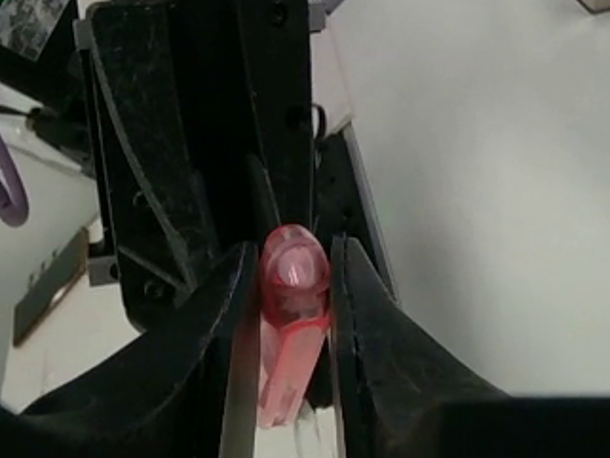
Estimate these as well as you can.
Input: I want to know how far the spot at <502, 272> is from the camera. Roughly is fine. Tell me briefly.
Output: It's roughly 43 cm from the lens.
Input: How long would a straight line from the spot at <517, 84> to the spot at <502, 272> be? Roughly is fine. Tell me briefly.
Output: 13 cm
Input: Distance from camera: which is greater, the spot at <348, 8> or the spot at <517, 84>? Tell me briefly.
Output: The more distant is the spot at <348, 8>.
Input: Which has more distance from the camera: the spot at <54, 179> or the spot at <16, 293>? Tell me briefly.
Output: The spot at <16, 293>, I'd say.
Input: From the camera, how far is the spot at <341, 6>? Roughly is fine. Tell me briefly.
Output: Estimated at 70 cm.
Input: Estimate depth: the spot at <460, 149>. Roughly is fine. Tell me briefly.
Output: Close to 50 cm.
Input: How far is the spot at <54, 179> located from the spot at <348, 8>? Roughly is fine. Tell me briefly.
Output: Close to 44 cm.
